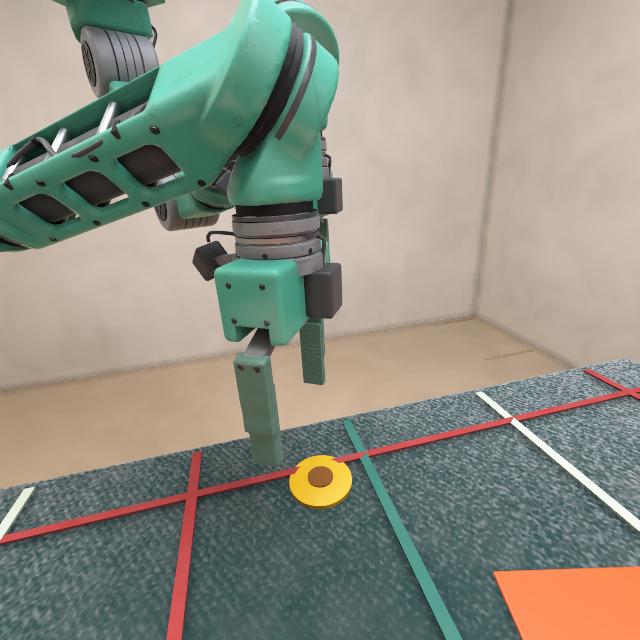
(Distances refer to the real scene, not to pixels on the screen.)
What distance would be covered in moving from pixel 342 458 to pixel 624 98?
6.501 feet

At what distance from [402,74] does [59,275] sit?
219.4 cm

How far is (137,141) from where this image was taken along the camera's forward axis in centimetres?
21.6

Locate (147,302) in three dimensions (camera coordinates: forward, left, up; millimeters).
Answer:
(2021, 1020, 103)

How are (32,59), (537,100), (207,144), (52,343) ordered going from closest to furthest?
(207,144) < (32,59) < (537,100) < (52,343)

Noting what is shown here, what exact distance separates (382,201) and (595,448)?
1981 millimetres

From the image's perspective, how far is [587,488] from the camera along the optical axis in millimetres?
320

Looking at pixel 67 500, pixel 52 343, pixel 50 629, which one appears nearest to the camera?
pixel 50 629

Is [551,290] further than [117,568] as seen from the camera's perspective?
Yes

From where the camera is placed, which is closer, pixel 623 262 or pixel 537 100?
pixel 623 262

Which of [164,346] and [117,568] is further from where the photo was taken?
[164,346]

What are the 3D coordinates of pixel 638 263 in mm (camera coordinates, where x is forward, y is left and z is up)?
(1484, -1382, 245)

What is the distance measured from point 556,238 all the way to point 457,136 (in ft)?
2.803

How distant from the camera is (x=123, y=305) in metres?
1.995

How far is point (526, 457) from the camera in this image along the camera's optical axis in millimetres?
363

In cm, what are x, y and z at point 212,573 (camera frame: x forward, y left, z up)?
(27.4, 8.6, -20.3)

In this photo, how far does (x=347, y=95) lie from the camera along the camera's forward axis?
1.884m

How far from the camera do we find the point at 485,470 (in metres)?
0.351

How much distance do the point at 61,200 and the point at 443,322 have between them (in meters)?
2.526

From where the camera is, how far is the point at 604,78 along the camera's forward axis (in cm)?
150.8

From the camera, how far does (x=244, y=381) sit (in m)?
0.232

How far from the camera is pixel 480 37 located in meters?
1.940

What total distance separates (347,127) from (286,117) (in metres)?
2.008
